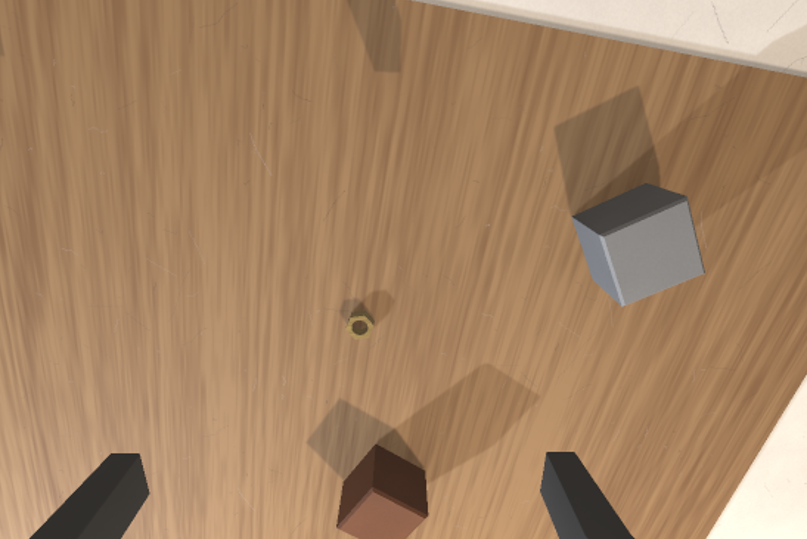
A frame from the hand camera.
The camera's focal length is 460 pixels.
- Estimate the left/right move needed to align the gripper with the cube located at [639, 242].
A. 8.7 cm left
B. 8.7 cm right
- B. 8.7 cm right
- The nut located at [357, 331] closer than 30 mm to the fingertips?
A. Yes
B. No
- B. No
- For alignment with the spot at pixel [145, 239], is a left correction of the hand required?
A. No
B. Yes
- B. Yes
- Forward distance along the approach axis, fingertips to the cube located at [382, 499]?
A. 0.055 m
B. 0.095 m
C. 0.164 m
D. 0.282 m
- A. 0.055 m
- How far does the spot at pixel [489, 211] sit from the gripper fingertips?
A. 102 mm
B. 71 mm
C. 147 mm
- A. 102 mm
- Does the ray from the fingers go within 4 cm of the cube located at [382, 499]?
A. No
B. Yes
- A. No
